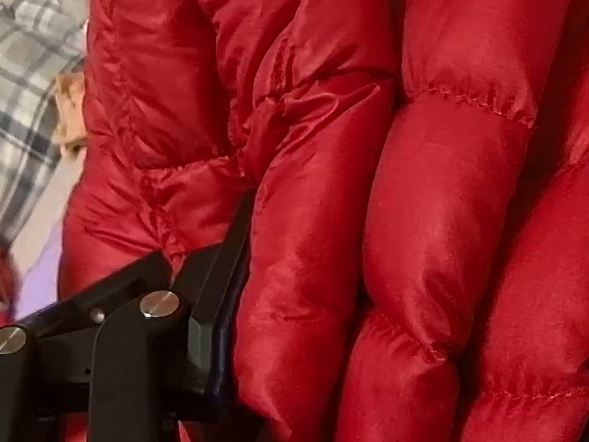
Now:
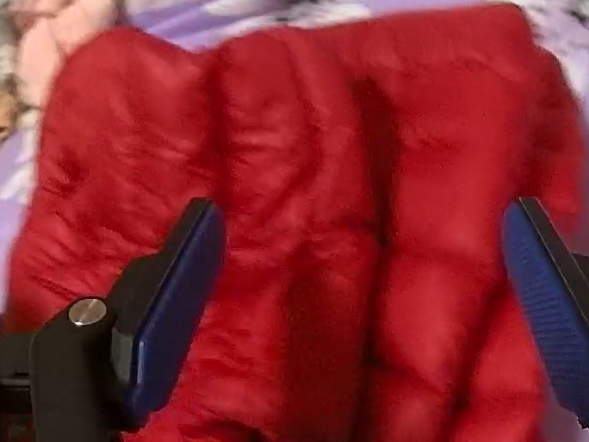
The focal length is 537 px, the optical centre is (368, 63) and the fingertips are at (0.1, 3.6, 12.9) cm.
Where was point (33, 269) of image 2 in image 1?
[89, 221]
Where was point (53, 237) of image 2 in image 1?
[107, 182]
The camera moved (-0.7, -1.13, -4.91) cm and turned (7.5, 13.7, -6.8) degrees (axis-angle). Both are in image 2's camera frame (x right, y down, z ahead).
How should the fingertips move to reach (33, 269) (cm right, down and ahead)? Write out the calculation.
Match in image 1: (89, 221)
Lens distortion: too large to triangulate
Estimated depth ≈ 19.1 cm
Right of the camera ≈ -14.9 cm
Down from the camera ≈ 9.1 cm
Offset = (right, down, depth) - fingertips = (-14.9, 9.1, 19.1) - (0.1, 3.6, 12.9) = (-15.0, 5.5, 6.2) cm
If I closed now, would that point be between the fingertips? no
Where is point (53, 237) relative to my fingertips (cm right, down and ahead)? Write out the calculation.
Match in image 1: (107, 182)
Lens distortion: too large to triangulate
Estimated depth ≈ 19.2 cm
Right of the camera ≈ -13.5 cm
Down from the camera ≈ 7.4 cm
Offset = (right, down, depth) - fingertips = (-13.5, 7.4, 19.2) - (0.1, 3.6, 12.9) = (-13.6, 3.8, 6.3) cm
If I closed now, would that point be between the fingertips? no
